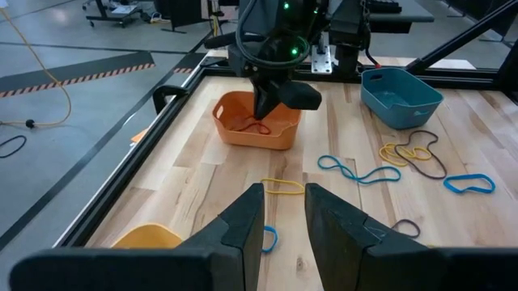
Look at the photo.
> A crop window starts centred on the image; to move it farther from the yellow basket located at x=148, y=237, should it slide left or right?
right
> If someone blew on the yellow basket located at x=148, y=237 from the side facing the middle of the photo, which way would it drift in the image, right or left?
left
